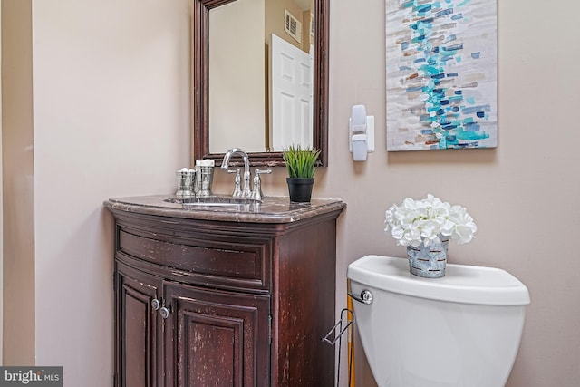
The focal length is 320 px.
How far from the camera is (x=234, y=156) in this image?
1433 mm

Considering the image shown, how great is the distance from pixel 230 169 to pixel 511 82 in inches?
41.4

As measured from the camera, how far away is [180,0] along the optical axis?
1509 millimetres

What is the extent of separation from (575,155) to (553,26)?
0.36 m

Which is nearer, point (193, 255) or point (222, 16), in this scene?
point (193, 255)

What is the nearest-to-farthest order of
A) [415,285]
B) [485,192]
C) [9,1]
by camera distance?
1. [415,285]
2. [485,192]
3. [9,1]

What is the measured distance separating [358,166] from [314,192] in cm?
20

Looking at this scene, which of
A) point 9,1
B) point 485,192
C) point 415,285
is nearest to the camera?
point 415,285

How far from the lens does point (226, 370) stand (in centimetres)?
86

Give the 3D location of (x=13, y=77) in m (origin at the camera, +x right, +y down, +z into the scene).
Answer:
(-1.01, -0.42, 1.18)

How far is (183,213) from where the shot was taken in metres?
0.88

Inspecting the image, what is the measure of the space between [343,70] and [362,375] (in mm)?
1095

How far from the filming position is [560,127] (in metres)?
0.88

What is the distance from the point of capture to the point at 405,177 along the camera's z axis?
109cm

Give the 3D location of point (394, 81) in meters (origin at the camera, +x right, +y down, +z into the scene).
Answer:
(0.35, -0.38, 1.08)

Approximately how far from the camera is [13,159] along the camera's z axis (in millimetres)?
1187

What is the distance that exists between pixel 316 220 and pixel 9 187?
3.83ft

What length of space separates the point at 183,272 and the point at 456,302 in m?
0.71

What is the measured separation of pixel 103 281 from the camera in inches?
49.3

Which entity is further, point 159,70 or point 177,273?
point 159,70

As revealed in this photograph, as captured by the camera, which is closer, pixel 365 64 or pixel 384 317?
pixel 384 317

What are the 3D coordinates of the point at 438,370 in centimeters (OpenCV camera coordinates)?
(36, 43, 78)

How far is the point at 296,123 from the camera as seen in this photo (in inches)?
50.3
